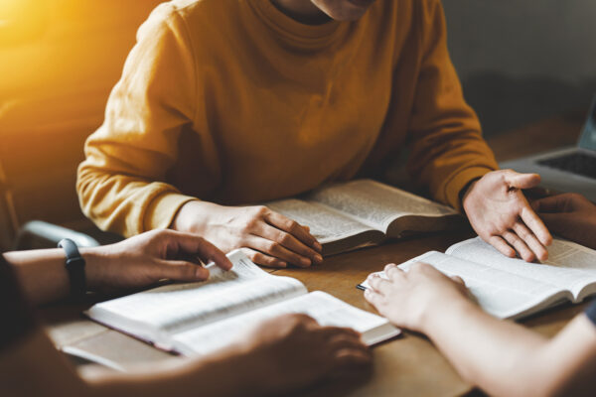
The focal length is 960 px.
> What depth would a depth sensor at the camera report for the wristwatch? Reply in plain English.
Along the camera's viewing axis, the wristwatch is 94.0 cm out.
> What depth would a depth sensor at the camera report for the open book located at (226, 310)? Reply in plain English.
Along the camera's viewing axis, the open book located at (226, 310) is 89.2 cm out.
> What depth would a depth sensor at the camera report for the point at (453, 268)? Reply in plain English.
Along the camera's viewing axis, the point at (453, 268) is 99.2 cm out.
> What depth would a depth sensor at the camera report for the point at (577, 209)? Reply in plain English.
Along the camera's viewing axis, the point at (577, 209) is 112.3 cm out.
> What depth would a depth sensor at the camera report for the point at (340, 135)? Reply in plain English.
Along the camera's viewing axis, the point at (340, 135) is 128.1 cm out.
> What depth would a depth sensor at the camera report for the point at (301, 79)? Reply in plain English.
Along the camera's viewing axis, the point at (301, 79) is 123.2 cm out.
> Please compute the straight-line distance between the wristwatch located at (74, 267) and the open book located at (226, 310). Reply in plain English.
In the real scene, the wristwatch located at (74, 267) and the open book located at (226, 310) are separated by 16.4 cm, point to point.
